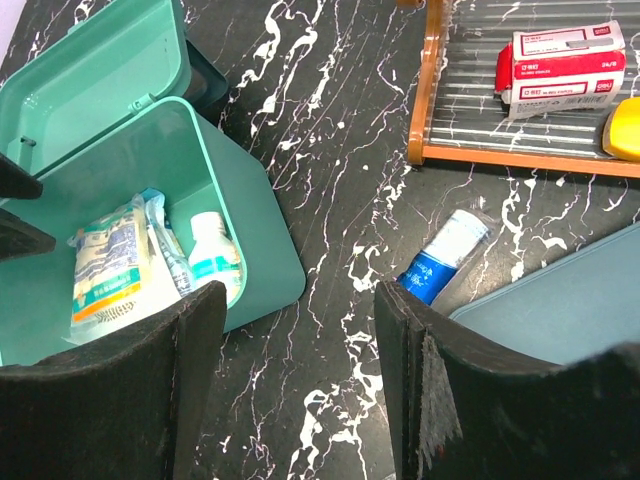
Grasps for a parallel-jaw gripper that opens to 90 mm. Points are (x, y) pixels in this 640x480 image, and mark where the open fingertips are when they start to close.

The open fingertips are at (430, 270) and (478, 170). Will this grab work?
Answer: No

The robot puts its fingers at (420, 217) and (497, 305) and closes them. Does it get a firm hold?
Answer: No

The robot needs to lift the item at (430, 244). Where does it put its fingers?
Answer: [[422, 230], [477, 275]]

